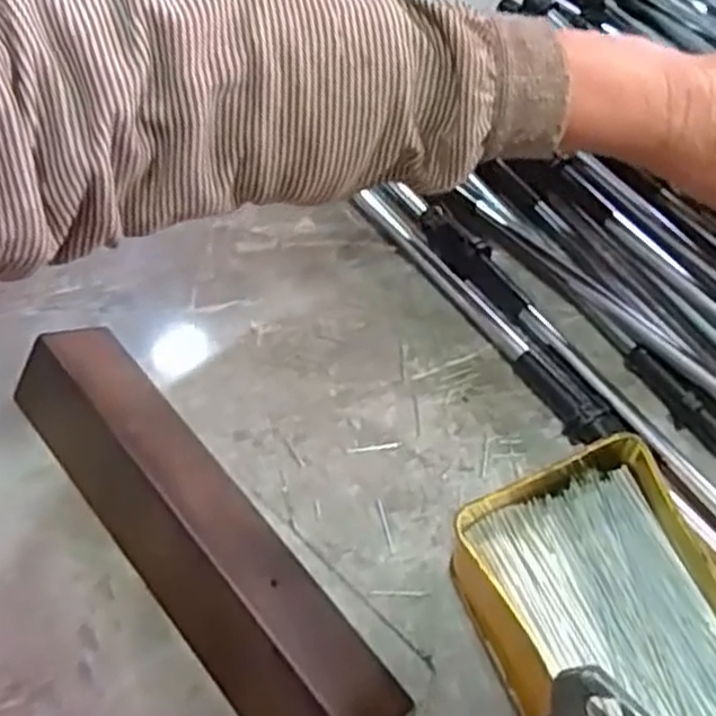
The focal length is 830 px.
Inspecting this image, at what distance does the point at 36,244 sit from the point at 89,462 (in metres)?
0.13

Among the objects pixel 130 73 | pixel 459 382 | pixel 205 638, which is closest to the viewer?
pixel 130 73

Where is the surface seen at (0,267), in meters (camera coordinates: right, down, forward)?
(-0.116, -0.030, 0.277)

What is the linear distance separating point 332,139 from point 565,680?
0.19m

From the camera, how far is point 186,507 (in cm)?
33.8

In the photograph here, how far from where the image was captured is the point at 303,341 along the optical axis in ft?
1.30

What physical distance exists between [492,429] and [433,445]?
2.7 cm

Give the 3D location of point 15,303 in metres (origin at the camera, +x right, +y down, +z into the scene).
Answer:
(-0.168, -0.028, 0.421)

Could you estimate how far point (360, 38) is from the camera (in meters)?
0.28

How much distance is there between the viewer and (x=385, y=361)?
15.18 inches

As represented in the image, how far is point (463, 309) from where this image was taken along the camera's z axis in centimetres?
39.5

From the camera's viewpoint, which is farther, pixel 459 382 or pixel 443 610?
pixel 459 382

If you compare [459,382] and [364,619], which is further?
[459,382]

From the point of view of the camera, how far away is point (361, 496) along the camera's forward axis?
0.36m

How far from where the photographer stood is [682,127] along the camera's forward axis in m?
0.30

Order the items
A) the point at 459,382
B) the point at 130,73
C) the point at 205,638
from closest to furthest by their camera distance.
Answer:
the point at 130,73 → the point at 205,638 → the point at 459,382

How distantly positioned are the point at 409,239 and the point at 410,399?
0.08 meters

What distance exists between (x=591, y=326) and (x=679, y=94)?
0.389ft

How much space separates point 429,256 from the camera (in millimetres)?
403

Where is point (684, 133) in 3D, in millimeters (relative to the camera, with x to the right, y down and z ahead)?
(126, -86, 303)

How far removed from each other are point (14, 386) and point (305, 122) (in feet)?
0.66

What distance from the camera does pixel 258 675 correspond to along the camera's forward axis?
31.2 cm

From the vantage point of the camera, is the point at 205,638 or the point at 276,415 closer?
the point at 205,638
